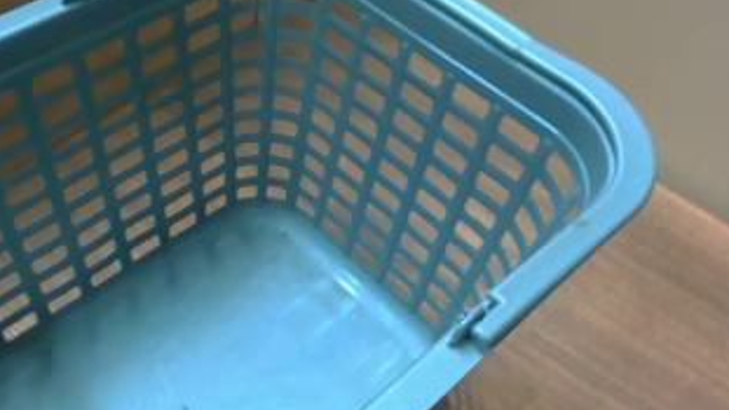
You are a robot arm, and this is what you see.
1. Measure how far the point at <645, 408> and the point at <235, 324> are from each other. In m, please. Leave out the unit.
0.33
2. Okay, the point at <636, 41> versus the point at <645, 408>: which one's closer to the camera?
point at <645, 408>
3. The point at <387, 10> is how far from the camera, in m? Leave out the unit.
0.47
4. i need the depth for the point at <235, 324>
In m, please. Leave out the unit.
0.57
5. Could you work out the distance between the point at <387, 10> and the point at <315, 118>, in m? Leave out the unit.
0.12
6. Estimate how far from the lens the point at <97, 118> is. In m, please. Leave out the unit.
0.47
